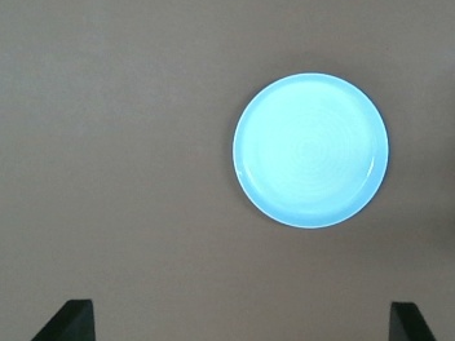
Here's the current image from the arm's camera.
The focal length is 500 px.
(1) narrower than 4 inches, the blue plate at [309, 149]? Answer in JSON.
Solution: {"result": false}
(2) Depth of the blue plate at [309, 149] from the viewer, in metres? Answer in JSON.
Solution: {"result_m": 0.613}
